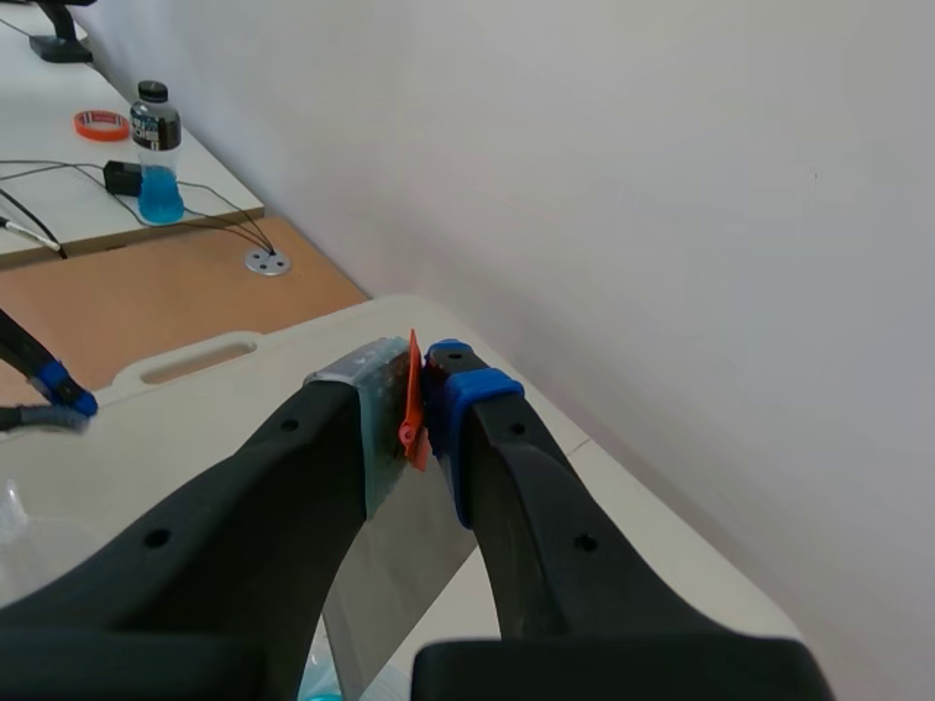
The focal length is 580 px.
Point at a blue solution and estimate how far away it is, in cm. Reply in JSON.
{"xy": [161, 200], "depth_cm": 93.7}
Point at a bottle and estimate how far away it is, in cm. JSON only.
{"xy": [154, 117], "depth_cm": 83.2}
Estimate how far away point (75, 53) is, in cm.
125.5
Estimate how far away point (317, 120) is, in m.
0.920
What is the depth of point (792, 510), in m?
0.616
